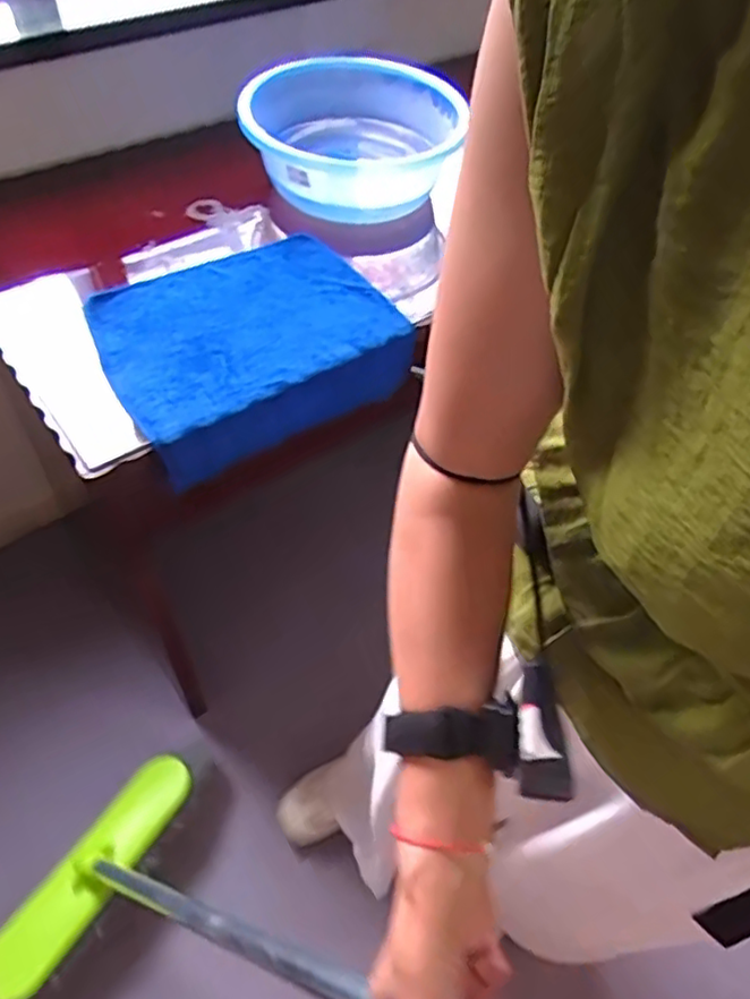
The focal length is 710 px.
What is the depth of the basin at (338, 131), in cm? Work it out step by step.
Opposite edges: (236, 118), (469, 118)
Real size ≈ 35.0 cm
Size in pixels = 469 - 236 = 233 px
Depth = focal length × real size / size in pixels = 710 × 35.0 / 233 = 106.7 cm
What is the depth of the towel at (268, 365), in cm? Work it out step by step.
Opposite edges: (121, 404), (375, 288)
Real size ≈ 36.0 cm
Size in pixels = √((375 - 121)² + (404 - 288)²) = 279 px
Depth = focal length × real size / size in pixels = 710 × 36.0 / 279 = 91.6 cm
